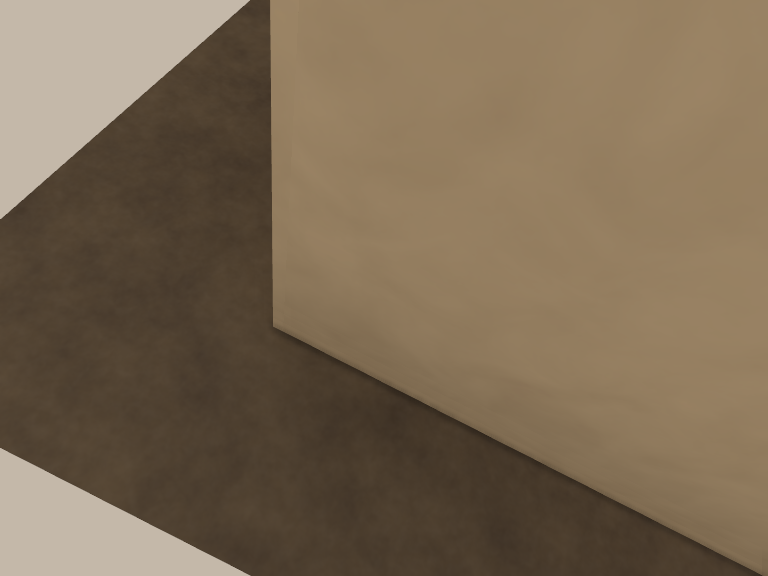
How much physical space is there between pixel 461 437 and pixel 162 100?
7.524 feet

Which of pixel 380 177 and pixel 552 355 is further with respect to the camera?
pixel 552 355

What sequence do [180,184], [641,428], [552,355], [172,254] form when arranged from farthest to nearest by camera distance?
[180,184] → [172,254] → [641,428] → [552,355]

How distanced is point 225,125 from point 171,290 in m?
0.998

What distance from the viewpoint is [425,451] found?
6.244 feet

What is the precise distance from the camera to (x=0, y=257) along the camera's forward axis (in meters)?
1.869

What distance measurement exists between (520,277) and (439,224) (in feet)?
0.724

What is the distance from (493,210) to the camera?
34.45 inches

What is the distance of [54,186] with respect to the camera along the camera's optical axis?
205.5 cm

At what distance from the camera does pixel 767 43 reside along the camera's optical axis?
499 millimetres

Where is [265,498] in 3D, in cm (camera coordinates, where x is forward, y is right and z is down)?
(170.0, -45.0, 79.9)

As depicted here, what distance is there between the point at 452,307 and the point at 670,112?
72.3 cm

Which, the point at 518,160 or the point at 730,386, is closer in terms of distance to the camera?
the point at 518,160

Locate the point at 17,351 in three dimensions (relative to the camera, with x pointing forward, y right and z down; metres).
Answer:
(1.732, -1.417, 0.246)

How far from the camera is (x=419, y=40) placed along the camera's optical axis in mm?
660

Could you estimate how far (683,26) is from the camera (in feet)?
1.698

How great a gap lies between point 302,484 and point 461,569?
70.0 centimetres

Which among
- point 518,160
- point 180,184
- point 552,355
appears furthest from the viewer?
point 180,184

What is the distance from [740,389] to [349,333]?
45.58 inches

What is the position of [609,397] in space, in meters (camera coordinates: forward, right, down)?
(1.276, 0.642, 0.312)

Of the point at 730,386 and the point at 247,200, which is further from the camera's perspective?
the point at 247,200

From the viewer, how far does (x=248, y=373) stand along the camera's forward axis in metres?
1.884

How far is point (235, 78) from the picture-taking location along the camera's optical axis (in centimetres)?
257.5
